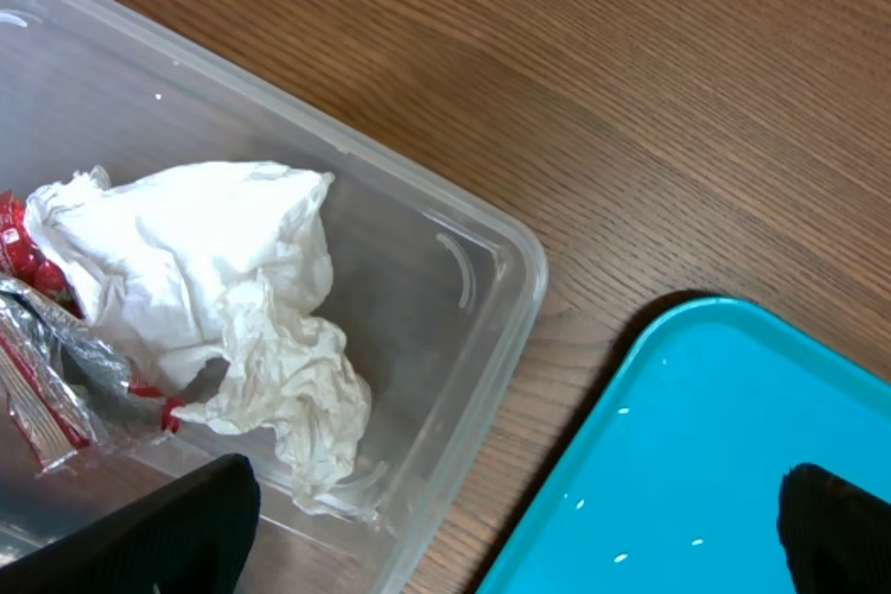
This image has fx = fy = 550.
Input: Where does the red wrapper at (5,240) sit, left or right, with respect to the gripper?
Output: I'm going with left.
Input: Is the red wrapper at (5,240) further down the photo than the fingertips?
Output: No.
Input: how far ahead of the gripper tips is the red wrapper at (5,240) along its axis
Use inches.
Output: Estimated 5.7 in.
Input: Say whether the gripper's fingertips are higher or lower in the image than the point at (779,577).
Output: The gripper's fingertips are higher in the image.
